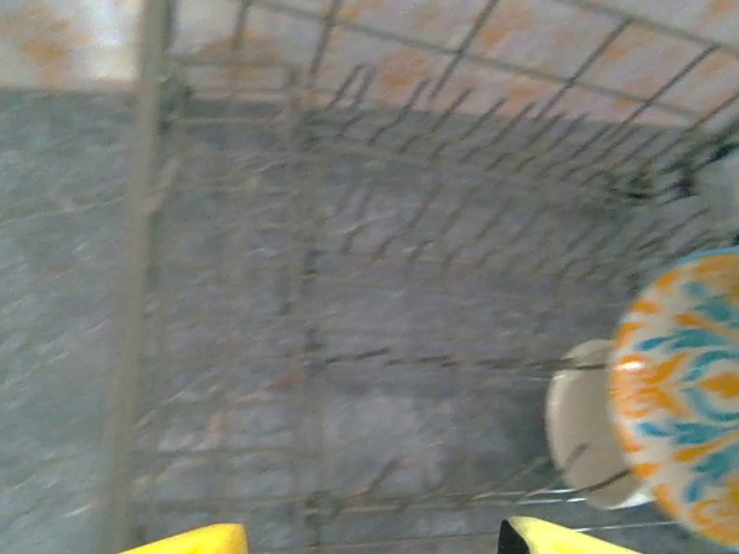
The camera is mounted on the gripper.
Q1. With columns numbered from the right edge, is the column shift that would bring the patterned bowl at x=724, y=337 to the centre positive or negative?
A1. positive

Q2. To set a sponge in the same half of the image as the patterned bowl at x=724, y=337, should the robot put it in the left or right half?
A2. right

